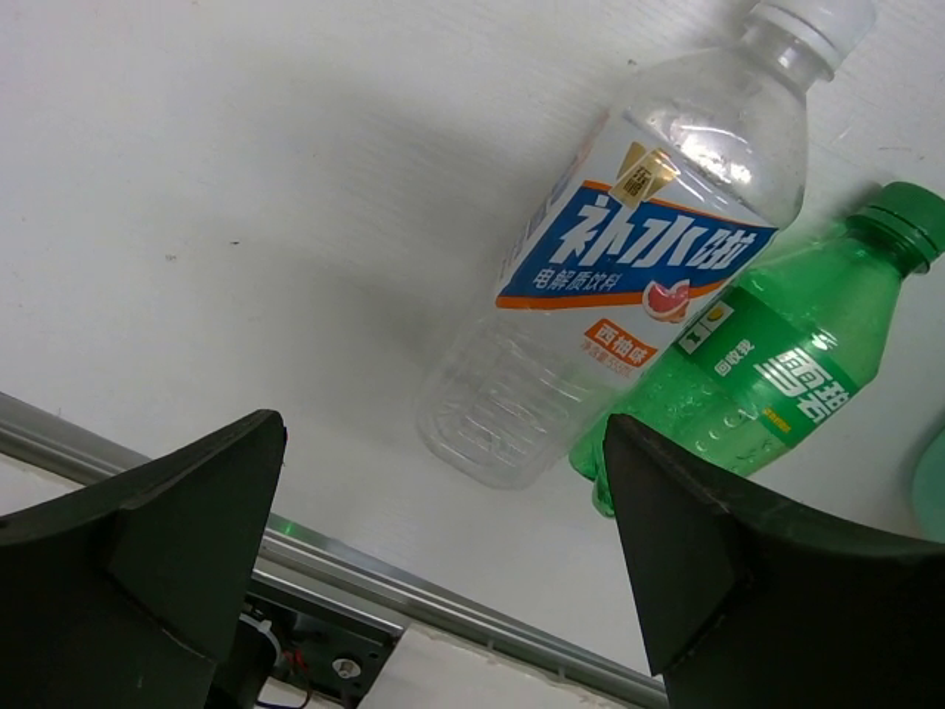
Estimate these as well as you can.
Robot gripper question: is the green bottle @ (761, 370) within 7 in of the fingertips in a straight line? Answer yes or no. Yes
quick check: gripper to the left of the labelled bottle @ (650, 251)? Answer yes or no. Yes
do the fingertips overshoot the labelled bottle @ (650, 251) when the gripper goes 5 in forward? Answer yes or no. Yes
